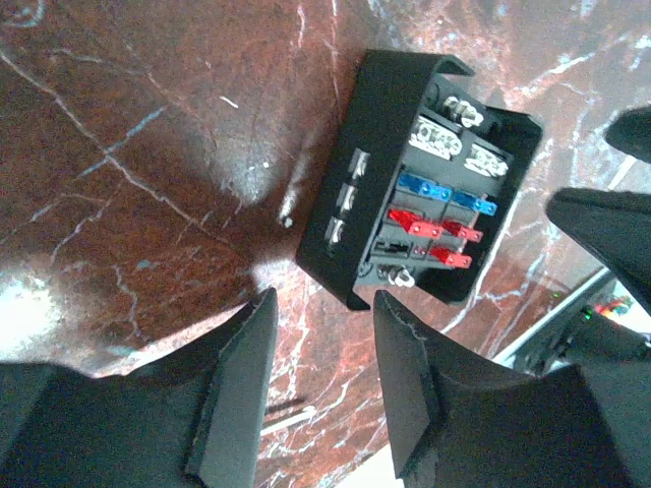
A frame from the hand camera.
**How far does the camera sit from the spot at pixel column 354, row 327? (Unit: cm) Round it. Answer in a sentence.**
Judging by eye, the spot at pixel column 354, row 327 is 20 cm from the camera.

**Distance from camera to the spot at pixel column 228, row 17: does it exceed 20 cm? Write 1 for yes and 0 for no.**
0

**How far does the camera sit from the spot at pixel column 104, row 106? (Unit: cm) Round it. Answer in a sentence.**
Judging by eye, the spot at pixel column 104, row 106 is 10 cm from the camera.

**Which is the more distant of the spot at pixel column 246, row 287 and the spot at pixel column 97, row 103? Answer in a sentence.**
From the camera's viewpoint, the farther of the spot at pixel column 246, row 287 and the spot at pixel column 97, row 103 is the spot at pixel column 246, row 287.

